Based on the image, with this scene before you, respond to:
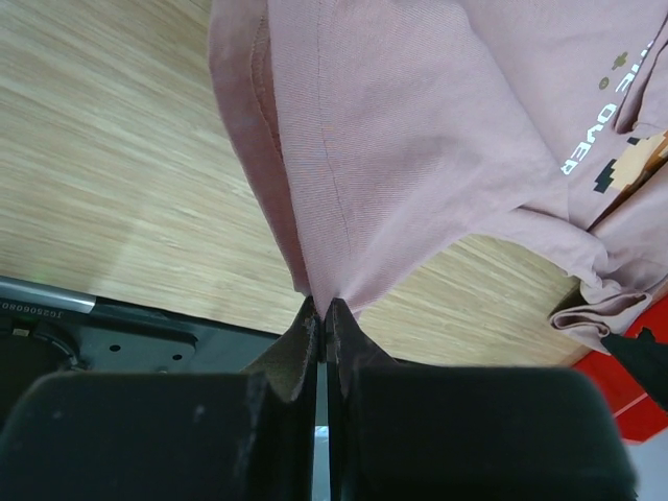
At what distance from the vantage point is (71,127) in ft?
0.581

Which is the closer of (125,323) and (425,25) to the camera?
(425,25)

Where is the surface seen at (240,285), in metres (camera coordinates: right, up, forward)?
(-0.062, -0.021, 0.269)

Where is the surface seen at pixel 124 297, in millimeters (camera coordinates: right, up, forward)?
(-126, -27, 245)

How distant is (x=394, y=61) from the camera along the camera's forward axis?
216mm

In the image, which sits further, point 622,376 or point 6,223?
point 622,376

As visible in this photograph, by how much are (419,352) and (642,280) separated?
24.4 cm

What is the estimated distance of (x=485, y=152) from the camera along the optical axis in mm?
267

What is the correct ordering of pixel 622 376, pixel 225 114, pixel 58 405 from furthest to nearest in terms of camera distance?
pixel 622 376 > pixel 225 114 > pixel 58 405

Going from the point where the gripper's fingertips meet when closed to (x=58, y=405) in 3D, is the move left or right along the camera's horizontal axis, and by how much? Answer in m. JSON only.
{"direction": "left", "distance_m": 0.018}

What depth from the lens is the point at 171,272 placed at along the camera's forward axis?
24.5 centimetres

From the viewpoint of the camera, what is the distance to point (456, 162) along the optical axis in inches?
10.16

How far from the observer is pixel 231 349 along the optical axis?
304mm

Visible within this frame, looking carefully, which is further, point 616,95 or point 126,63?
point 616,95

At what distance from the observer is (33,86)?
6.43 inches

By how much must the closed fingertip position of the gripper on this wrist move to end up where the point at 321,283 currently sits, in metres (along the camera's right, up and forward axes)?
(-0.001, 0.007, 0.003)

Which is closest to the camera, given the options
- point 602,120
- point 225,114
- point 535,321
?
point 225,114

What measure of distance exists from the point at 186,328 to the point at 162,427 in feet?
0.866

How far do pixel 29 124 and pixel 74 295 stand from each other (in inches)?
3.99

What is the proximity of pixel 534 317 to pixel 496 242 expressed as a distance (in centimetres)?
15.7

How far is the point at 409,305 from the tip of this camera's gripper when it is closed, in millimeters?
209

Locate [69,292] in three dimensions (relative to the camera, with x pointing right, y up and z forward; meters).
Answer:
(-0.151, -0.023, 0.231)

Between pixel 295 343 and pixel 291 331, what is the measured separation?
0.036 ft

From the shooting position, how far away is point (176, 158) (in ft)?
0.660

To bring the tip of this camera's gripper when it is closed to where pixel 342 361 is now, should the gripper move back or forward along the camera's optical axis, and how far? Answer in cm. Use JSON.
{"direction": "back", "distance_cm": 6.3}

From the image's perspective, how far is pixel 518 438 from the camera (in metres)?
0.031

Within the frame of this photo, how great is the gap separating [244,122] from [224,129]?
0.011m
